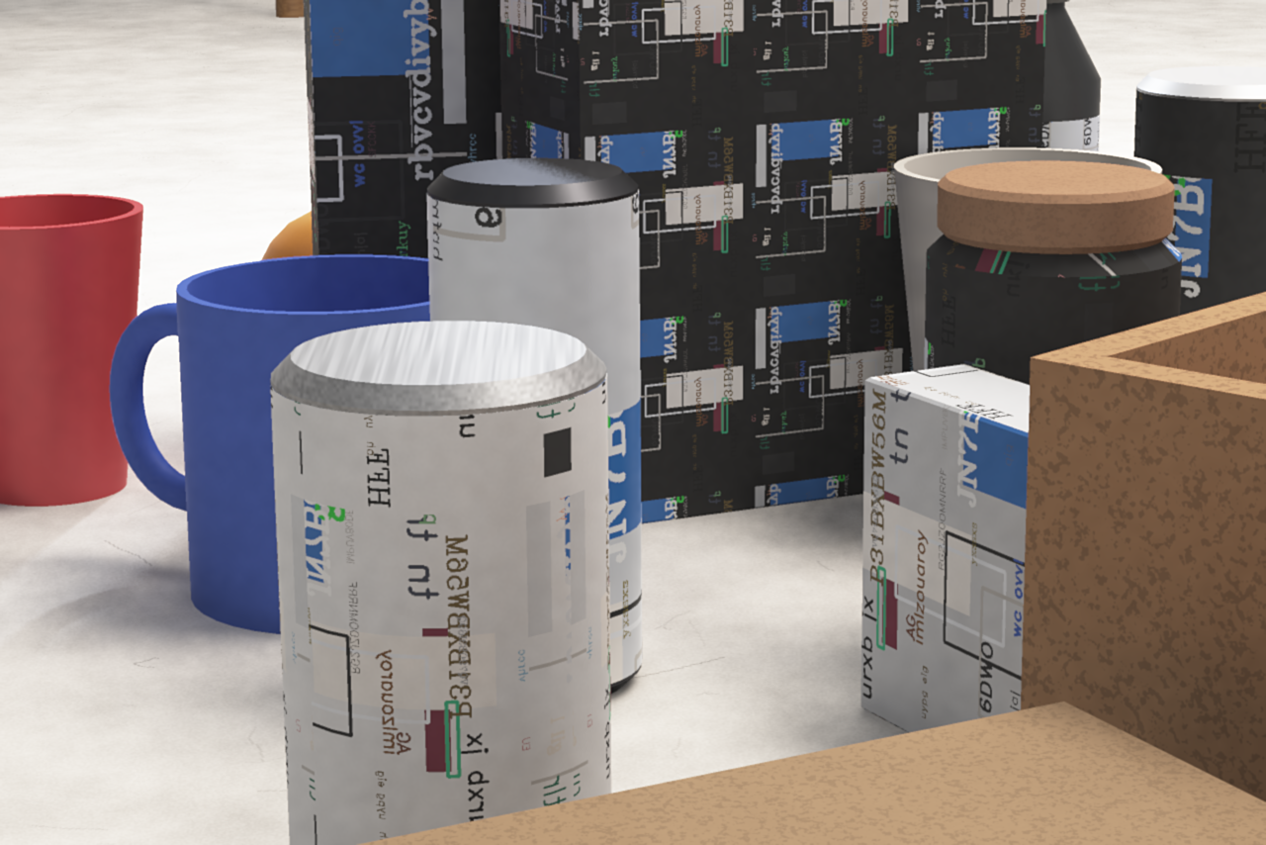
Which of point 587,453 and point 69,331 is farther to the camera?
point 69,331

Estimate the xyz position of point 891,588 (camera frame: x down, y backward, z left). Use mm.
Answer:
(41, -666, -64)

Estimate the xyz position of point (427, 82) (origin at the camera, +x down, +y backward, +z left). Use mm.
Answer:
(-113, -896, 68)

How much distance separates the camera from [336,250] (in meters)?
0.905

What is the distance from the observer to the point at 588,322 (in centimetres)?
66.4

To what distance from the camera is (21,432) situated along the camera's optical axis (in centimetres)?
86.7

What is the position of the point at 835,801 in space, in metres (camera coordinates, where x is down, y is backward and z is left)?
(0.065, -0.464, -0.035)

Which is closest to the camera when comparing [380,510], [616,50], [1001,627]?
[380,510]

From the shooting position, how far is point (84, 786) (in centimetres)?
63.9

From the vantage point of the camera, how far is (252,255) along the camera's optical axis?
130.7 centimetres

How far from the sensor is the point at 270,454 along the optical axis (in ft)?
2.410

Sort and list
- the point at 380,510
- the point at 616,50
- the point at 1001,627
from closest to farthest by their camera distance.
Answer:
the point at 380,510 < the point at 1001,627 < the point at 616,50

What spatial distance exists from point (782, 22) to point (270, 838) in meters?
0.337

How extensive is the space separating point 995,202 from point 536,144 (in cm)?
20.8

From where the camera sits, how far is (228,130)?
1.740m

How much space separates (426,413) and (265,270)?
0.309 m

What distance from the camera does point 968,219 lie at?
684mm

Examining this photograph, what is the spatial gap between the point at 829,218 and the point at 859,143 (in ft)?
0.082

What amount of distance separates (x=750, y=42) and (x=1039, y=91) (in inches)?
4.23

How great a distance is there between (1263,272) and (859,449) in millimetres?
173

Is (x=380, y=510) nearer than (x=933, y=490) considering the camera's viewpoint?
Yes

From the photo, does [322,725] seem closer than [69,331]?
Yes

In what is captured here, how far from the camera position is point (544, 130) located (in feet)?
2.745
